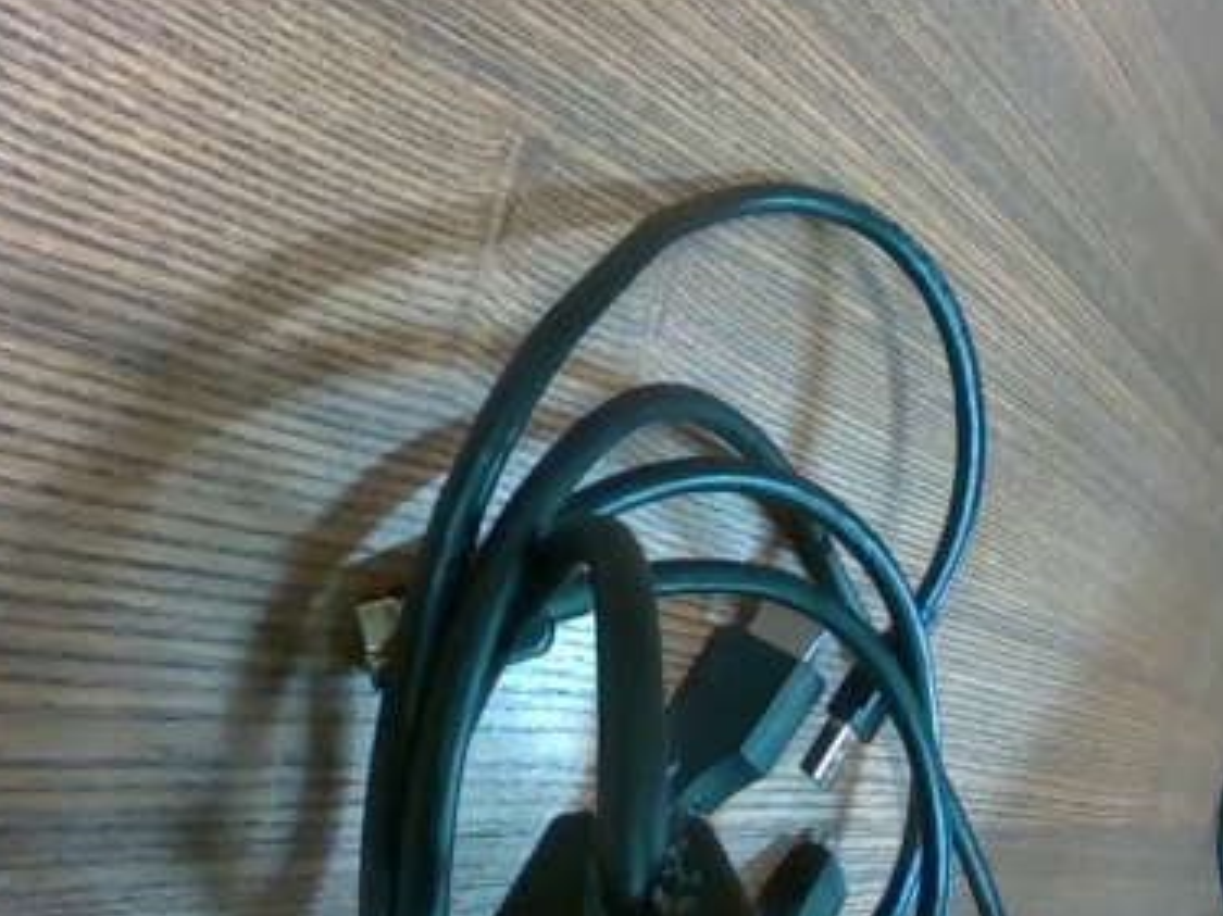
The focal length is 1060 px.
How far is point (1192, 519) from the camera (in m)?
0.399
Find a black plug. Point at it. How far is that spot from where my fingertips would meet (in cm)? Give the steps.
Where the fingertips would meet: pixel (628, 869), depth ≈ 9.5 cm
Black plug: pixel (748, 692), depth ≈ 19.6 cm
Ahead = object depth − fingertip depth = 19.6 − 9.5 = 10.1 cm
Right of the fingertips ≈ 2.1 cm
Down from the fingertips ≈ 0.3 cm
Total distance = √(ahead² + right² + down²) = √(10.1² + 2.1² + 0.3²) = 10.3 cm
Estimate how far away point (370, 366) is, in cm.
14.1
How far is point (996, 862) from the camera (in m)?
0.308
